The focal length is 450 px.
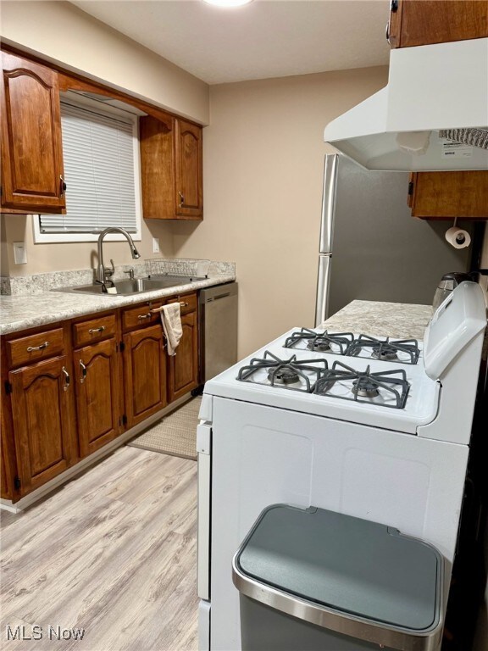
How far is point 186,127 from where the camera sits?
3.67 m

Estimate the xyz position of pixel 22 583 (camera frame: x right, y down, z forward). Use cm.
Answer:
(-86, 100, 174)

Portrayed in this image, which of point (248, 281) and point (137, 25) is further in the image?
point (248, 281)

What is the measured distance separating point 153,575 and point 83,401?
3.30 feet

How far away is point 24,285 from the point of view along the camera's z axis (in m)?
2.70

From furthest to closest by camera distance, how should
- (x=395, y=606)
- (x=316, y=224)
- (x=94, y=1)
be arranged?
1. (x=316, y=224)
2. (x=94, y=1)
3. (x=395, y=606)

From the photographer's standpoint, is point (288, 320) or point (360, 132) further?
point (288, 320)

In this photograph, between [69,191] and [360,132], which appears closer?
[360,132]

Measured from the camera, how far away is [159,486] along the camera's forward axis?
239 cm

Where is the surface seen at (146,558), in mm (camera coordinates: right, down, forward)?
(-410, 974, 1884)

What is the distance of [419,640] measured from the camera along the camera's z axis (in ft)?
2.46

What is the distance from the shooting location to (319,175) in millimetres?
3588

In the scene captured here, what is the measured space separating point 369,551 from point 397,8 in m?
1.07

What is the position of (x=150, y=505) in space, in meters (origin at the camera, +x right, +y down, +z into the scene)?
(-0.46, 0.89, 2.23)

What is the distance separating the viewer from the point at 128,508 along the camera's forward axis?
2209 millimetres

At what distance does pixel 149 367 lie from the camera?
299 cm

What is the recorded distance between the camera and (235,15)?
2520mm

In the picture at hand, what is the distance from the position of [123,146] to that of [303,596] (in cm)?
347

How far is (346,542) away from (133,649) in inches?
38.8

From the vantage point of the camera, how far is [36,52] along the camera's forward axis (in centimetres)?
229

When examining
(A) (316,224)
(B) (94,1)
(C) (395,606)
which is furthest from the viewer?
(A) (316,224)

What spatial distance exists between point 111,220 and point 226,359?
1.50 metres

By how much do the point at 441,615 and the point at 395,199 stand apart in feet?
7.83
